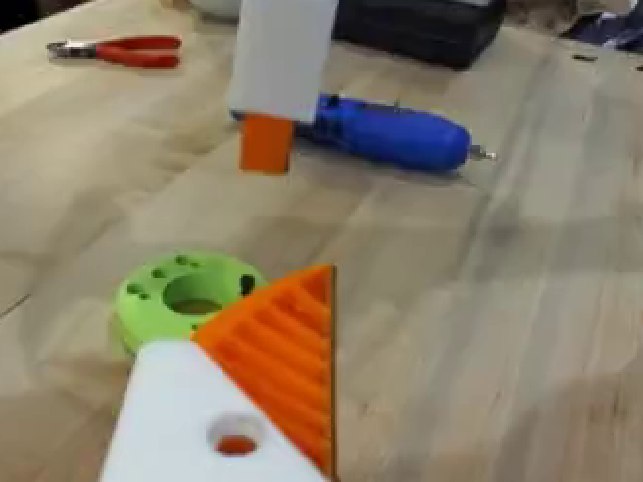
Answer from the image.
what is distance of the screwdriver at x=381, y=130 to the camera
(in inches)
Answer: That's 22.7 in.
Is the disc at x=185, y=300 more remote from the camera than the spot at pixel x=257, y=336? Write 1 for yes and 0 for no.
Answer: 1
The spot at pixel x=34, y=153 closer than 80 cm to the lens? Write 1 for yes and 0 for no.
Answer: 1
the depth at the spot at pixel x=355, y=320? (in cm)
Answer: 43.4 cm, roughly.
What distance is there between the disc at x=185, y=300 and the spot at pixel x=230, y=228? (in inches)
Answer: Roughly 3.6 in in a straight line.
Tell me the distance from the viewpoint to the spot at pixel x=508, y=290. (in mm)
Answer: Roughly 472 mm.
